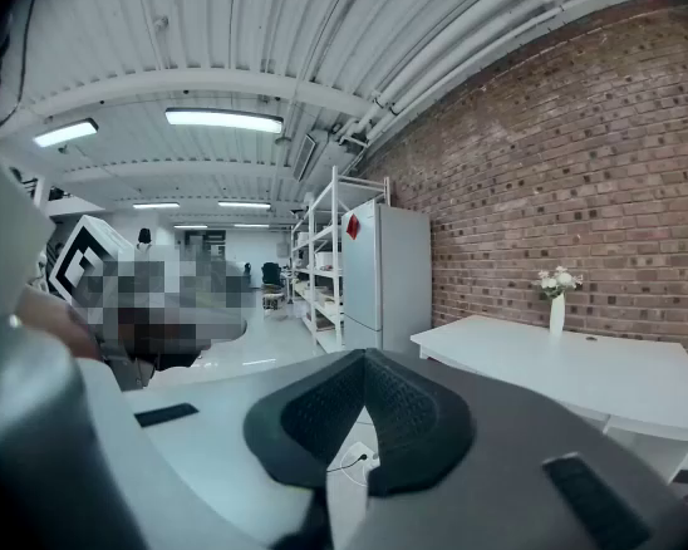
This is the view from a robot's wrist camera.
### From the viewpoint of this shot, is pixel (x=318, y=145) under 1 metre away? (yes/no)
No

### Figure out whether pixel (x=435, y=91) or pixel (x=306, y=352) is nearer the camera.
Should be pixel (x=435, y=91).

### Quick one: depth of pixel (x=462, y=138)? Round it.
Looks like 1.0 metres.

